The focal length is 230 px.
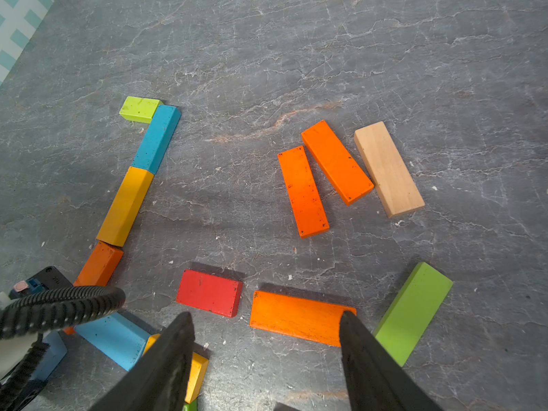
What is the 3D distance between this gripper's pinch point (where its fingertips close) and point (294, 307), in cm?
11.7

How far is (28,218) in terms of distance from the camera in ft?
1.041

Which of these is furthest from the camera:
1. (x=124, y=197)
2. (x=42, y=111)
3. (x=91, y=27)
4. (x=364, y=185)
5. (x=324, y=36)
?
(x=91, y=27)

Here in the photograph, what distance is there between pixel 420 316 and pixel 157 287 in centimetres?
25.2

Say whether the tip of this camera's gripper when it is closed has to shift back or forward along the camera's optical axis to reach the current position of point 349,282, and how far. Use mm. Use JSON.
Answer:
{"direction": "forward", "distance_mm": 120}

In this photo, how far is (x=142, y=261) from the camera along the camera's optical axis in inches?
10.39

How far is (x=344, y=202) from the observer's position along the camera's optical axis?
0.238 m

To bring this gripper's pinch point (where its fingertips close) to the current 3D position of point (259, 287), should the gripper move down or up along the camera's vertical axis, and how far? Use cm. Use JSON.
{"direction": "down", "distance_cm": 2.8}

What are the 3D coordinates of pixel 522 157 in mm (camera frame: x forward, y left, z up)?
(220, -230, 42)

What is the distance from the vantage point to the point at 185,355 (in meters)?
0.090

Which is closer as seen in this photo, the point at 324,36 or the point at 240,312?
the point at 240,312

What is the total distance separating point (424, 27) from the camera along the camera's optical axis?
0.933 feet

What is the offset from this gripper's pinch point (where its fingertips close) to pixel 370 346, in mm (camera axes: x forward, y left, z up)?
(-21, -33, 6)

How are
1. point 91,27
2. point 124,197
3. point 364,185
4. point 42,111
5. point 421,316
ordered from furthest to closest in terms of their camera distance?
point 91,27 > point 42,111 > point 124,197 > point 364,185 > point 421,316

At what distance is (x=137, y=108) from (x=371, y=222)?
1.107 feet

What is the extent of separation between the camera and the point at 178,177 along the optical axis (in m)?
0.289

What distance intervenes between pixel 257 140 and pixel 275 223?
100mm

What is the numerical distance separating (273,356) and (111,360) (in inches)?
6.78

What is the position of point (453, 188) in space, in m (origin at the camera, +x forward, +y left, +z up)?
(0.224, -0.170, 0.015)

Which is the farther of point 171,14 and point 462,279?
point 171,14

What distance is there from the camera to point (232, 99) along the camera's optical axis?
1.018 feet

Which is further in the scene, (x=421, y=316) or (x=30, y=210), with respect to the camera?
(x=30, y=210)

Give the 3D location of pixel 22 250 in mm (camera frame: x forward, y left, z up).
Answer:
(303, 344, -57)

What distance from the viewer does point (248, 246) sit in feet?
0.803

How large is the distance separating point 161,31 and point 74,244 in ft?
1.152

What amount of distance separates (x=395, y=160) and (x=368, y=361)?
199 millimetres

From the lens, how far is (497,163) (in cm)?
22.3
